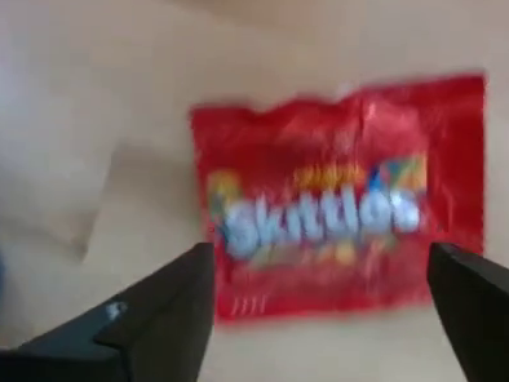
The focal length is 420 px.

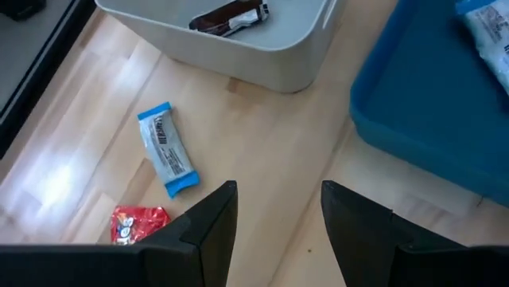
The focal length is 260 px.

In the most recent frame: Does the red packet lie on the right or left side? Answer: left
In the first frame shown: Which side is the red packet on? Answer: right
